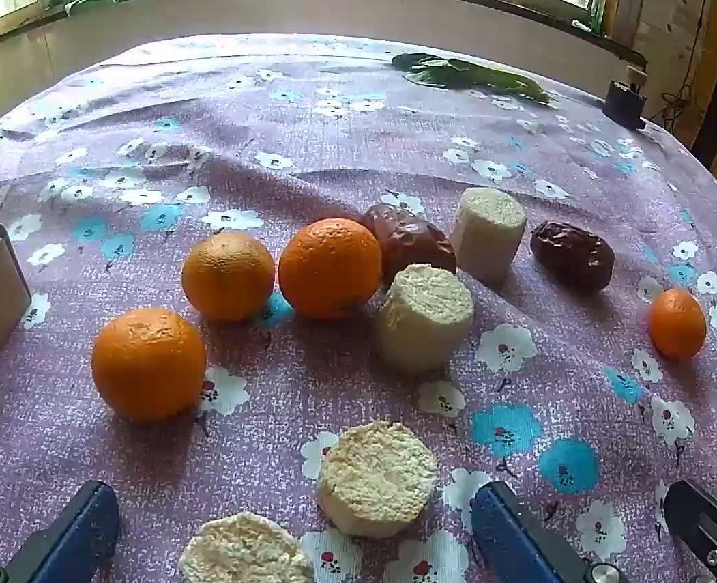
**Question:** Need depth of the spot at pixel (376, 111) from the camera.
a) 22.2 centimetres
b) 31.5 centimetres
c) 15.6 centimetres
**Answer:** b

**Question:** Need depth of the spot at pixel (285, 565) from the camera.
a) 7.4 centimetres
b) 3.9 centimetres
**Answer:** a

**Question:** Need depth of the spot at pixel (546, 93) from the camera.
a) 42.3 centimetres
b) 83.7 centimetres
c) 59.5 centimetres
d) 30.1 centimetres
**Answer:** a

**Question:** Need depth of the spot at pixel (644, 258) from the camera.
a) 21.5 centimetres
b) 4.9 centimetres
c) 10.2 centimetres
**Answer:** a

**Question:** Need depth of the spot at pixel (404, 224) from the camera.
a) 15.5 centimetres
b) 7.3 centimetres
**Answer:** a

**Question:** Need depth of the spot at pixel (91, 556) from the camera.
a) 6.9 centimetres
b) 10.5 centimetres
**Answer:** a

